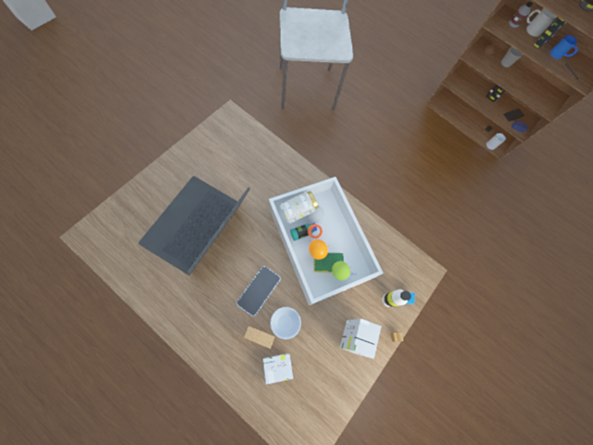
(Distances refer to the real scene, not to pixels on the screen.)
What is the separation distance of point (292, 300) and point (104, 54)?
2.396 m

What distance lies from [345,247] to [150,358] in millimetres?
1249

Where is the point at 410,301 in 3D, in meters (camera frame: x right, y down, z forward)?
(0.382, 0.267, 1.024)

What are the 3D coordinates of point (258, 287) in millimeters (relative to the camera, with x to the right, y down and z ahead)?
(-129, 219, 1019)

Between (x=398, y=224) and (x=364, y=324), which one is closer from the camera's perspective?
(x=364, y=324)

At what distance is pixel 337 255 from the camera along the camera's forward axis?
1.055m

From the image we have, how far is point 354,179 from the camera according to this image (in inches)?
82.37

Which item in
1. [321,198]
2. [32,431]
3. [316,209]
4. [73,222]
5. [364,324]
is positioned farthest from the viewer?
[73,222]

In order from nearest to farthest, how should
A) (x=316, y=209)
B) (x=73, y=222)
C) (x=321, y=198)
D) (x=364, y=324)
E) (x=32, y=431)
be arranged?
(x=364, y=324) < (x=316, y=209) < (x=321, y=198) < (x=32, y=431) < (x=73, y=222)

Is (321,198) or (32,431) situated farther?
(32,431)

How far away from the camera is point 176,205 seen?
1.085 m

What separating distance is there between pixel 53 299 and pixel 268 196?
142.8cm

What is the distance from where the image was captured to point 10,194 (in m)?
1.834

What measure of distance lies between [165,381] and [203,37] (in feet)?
7.942

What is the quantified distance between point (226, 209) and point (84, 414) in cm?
133.9

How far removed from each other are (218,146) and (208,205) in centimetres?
25.5

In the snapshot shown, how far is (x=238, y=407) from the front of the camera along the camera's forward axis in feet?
2.971

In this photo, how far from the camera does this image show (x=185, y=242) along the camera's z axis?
3.421 ft

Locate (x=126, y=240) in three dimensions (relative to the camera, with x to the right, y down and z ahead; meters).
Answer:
(-0.581, 0.062, 1.039)

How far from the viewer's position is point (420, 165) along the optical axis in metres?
2.181

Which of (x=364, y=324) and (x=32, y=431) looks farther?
(x=32, y=431)

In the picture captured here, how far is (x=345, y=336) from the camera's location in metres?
0.967

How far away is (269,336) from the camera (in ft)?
3.027
